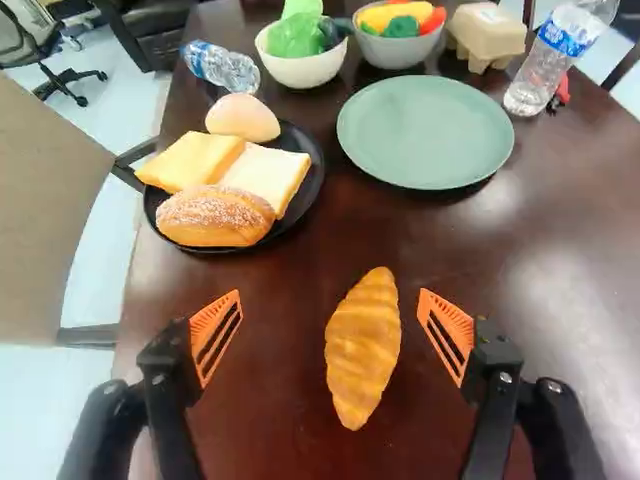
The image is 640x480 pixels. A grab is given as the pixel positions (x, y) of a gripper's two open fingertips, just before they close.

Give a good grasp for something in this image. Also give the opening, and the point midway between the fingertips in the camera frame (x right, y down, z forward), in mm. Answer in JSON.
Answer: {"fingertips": [[322, 314], [407, 360]], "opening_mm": 90, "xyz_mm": [33, 85, 230]}

